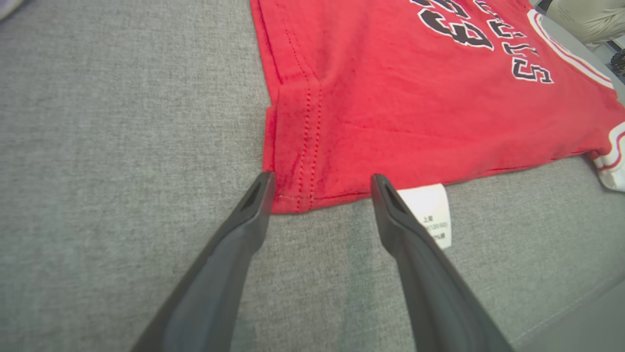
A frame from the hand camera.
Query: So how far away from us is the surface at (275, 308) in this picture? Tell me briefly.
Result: Relative to the camera, the surface at (275, 308) sits at a depth of 85 mm.
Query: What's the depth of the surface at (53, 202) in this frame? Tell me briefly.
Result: Seen from the camera, the surface at (53, 202) lies at a depth of 74 mm.
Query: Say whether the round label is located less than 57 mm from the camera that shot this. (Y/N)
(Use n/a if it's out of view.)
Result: n/a
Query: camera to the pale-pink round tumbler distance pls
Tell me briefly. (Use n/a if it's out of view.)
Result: n/a
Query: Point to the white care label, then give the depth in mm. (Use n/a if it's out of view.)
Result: (429, 210), 108 mm
